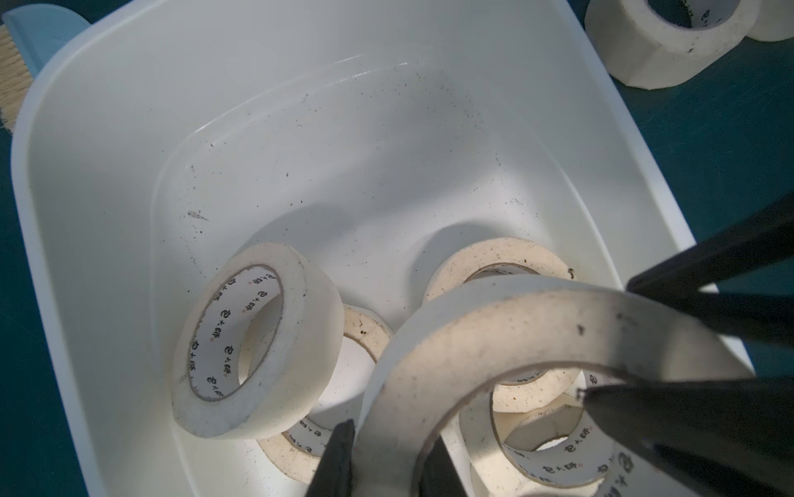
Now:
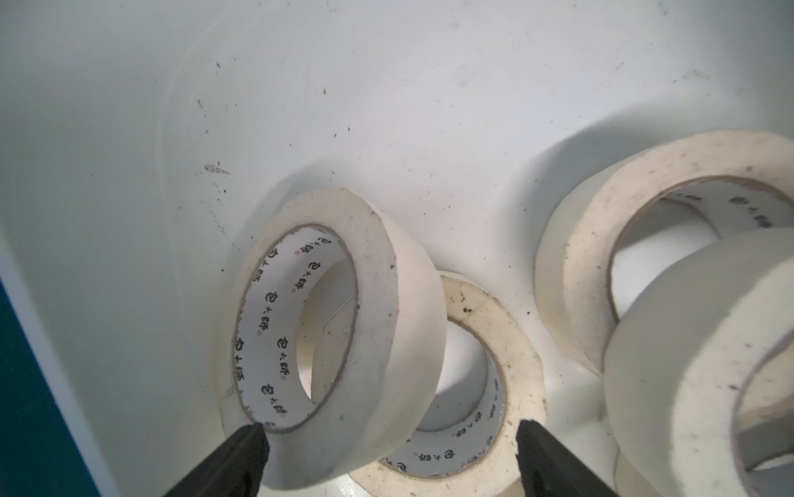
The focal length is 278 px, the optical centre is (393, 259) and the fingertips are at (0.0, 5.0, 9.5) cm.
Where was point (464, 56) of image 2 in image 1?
[382, 168]
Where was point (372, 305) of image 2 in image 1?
[289, 317]
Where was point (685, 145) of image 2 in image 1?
[493, 243]
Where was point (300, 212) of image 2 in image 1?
[255, 255]
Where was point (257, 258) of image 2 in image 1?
[218, 284]
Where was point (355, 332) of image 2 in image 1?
[277, 333]
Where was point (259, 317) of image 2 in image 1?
[214, 327]
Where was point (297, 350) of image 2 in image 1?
[240, 358]
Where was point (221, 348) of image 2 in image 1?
[179, 348]
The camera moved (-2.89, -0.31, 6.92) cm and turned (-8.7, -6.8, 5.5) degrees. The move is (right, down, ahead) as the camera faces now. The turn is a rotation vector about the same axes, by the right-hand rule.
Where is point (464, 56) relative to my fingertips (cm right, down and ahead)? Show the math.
In image 1: (382, 168)
Lens distortion: small
With the camera's turn undone = (382, 168) rotated by (8.7, 6.8, -5.5) degrees = (404, 118)
Parallax in y = 118 − 56 = 62 px
Pixels from centre = 118 − 259 = -141 px
Depth = (focal length × move down − pixels from centre × move ahead) / parallax = (278 × (-0.31) − (-141) × 6.92) / 62 = (-86.18 − (-975.72)) / 62 = 889.54 / 62 = 14.3 cm
Right of the camera ≈ 3.7 cm
Down from the camera ≈ -9.7 cm
Offset = (right, down, depth) − fingertips = (3.7, -9.7, 14.3) − (0.0, 5.0, 9.5) = (3.7, -14.7, 4.8) cm
Between the fingers? no
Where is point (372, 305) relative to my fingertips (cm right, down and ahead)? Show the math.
In image 1: (289, 317)
Lens distortion: small
With the camera's turn undone = (289, 317) rotated by (8.7, 6.8, -5.5) degrees = (331, 280)
Parallax in x = 331 − 372 = -41 px
Pixels from centre = 331 − 393 = -62 px
Depth = (focal length × move right − pixels from centre × move ahead) / parallax = (278 × (-2.89) − (-62) × 6.92) / (-41) = (-803.42 − (-429.04)) / (-41) = -374.38 / (-41) = 9.1 cm
Right of the camera = (x − centre x) × depth / focal length = (372 − 393) × 9.1 / 278 = -0.7 cm
Down from the camera = (y − centre y) × depth / focal length = (305 − 259) × 9.1 / 278 = 1.5 cm
Offset = (right, down, depth) − fingertips = (-0.7, 1.5, 9.1) − (0.0, 5.0, 9.5) = (-0.7, -3.5, -0.4) cm
Between the fingers? no
